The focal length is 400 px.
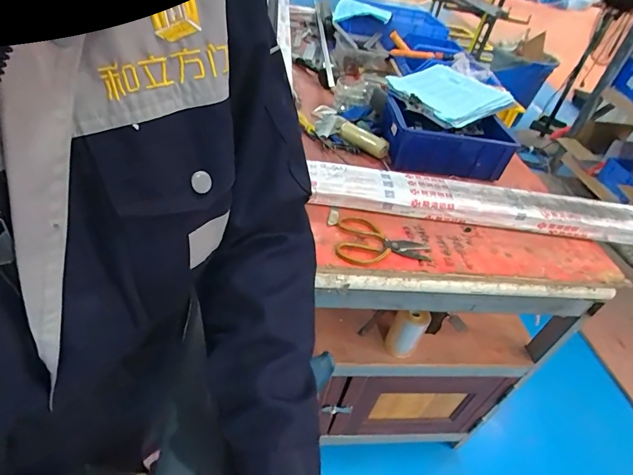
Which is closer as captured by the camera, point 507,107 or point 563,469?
point 507,107

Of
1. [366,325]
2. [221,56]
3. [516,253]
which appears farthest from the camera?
[366,325]

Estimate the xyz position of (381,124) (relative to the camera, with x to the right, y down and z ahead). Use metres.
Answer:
(0.176, -0.306, 1.073)

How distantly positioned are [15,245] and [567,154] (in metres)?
2.71

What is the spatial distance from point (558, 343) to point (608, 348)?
105.8 cm

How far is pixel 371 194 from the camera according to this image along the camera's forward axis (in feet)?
2.55

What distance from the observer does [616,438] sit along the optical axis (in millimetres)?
1339

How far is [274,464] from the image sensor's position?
280 mm

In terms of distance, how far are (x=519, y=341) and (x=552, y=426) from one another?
0.69m

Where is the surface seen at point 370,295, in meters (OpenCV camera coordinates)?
(0.095, 0.103, 0.706)

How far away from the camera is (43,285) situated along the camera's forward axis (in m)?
0.21

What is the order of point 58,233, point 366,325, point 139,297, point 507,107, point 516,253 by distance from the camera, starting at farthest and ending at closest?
point 507,107, point 366,325, point 516,253, point 139,297, point 58,233

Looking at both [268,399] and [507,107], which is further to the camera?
[507,107]

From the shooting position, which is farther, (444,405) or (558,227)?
(444,405)

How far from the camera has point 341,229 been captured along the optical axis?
2.427 feet

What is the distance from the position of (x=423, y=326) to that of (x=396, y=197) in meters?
0.27

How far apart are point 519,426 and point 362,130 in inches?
46.60

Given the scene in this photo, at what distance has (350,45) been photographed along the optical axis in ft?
4.43

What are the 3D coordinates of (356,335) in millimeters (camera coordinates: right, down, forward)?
(95, 229, 933)

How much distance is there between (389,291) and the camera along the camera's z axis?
0.70 metres

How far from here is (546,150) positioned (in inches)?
99.32

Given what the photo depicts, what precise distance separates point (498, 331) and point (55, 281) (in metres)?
1.00

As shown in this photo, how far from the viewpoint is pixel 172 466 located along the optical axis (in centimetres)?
35.4
